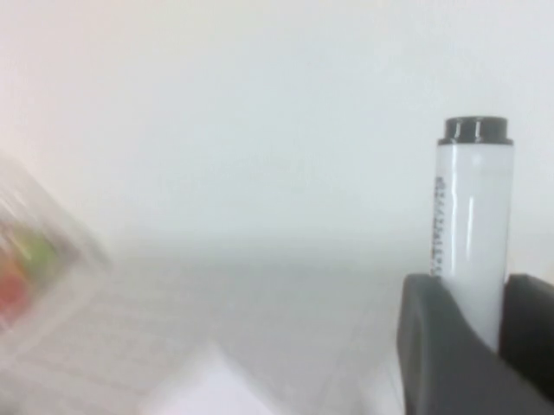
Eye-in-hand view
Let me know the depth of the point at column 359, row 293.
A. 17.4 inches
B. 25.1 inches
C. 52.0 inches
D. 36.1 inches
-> B
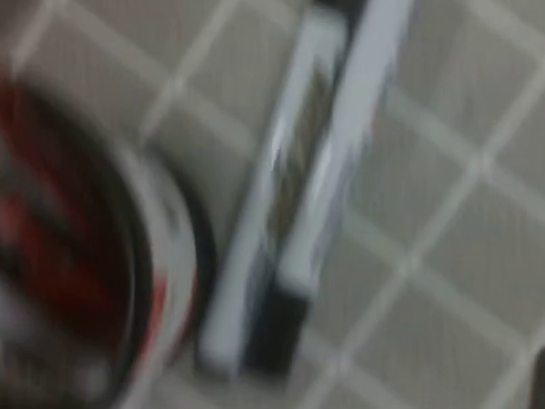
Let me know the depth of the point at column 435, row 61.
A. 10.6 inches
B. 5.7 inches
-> A
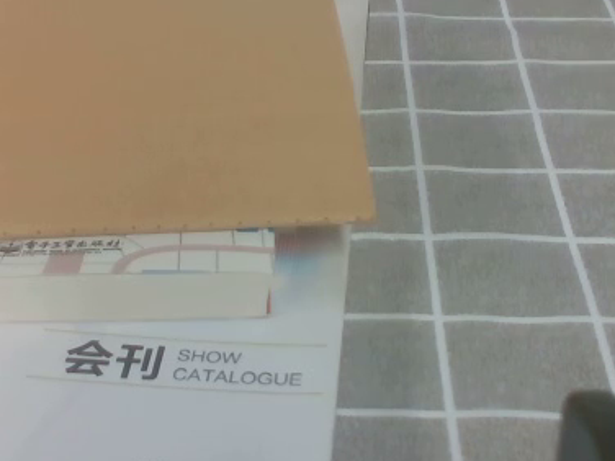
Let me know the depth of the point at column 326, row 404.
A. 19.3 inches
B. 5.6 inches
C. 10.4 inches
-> C
